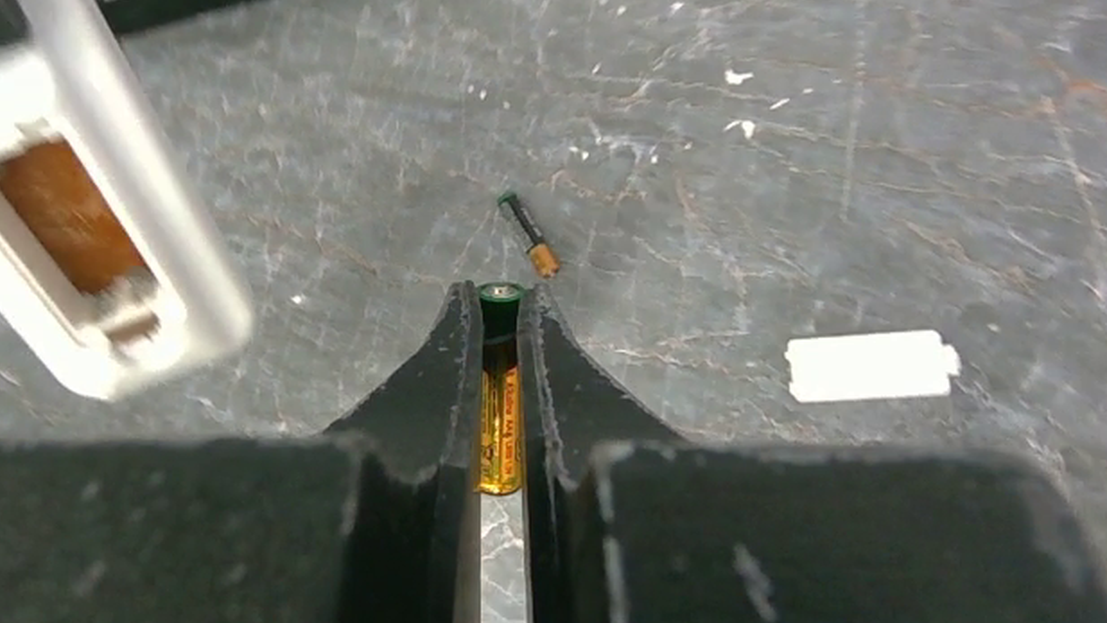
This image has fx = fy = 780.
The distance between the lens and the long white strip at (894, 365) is 0.295 m.
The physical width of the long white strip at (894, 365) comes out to 0.024 m.
